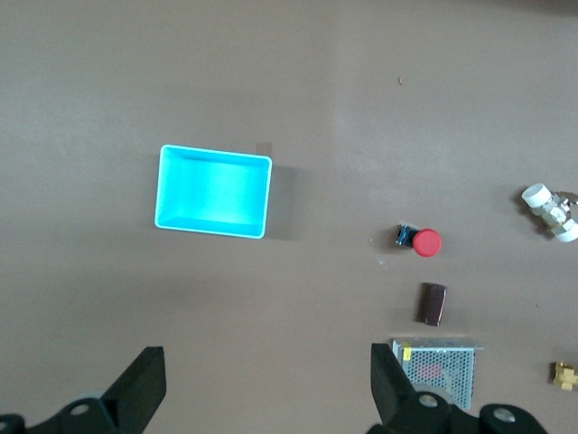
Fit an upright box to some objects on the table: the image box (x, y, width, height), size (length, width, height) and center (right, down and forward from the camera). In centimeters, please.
1. blue plastic tray: [154, 145, 118, 94], [14.8, 11.3, 5.0], [-10.4, -3.6, 50.1] cm

